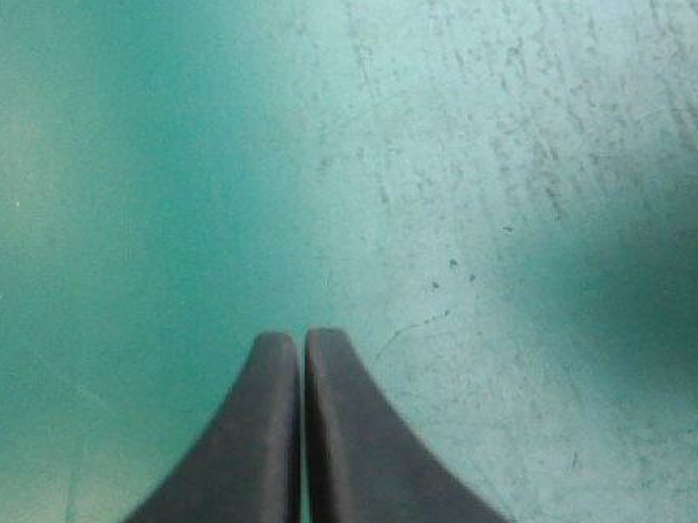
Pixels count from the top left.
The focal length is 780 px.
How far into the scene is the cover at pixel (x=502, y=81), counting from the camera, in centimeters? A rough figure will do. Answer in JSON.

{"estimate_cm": 38}

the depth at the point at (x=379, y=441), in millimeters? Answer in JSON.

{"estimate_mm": 87}

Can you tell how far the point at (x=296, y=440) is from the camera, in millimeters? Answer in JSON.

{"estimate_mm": 101}

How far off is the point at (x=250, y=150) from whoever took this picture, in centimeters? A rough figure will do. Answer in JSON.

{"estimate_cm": 38}

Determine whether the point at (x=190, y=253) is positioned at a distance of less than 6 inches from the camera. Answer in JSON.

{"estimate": false}

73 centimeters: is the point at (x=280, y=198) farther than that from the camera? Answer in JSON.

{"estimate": false}

